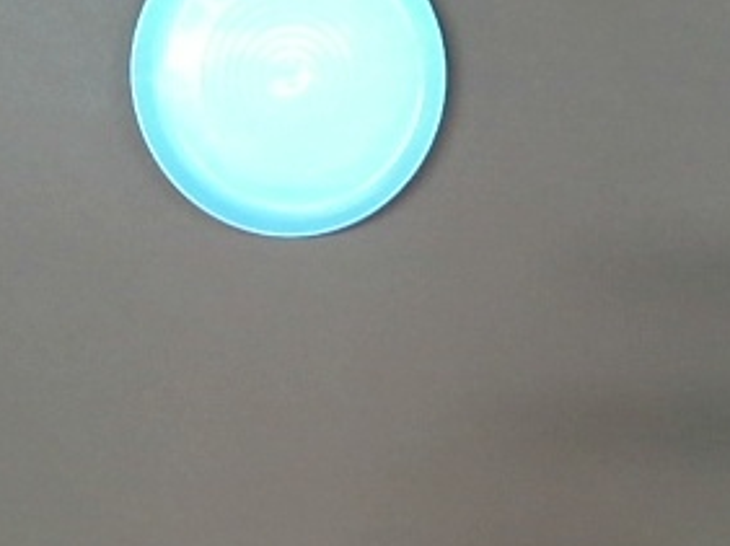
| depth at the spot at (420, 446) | 25 inches |
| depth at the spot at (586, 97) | 23 inches |
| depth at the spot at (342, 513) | 25 inches |
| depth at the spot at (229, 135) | 24 inches |
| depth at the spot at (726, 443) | 24 inches |
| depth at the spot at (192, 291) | 25 inches |
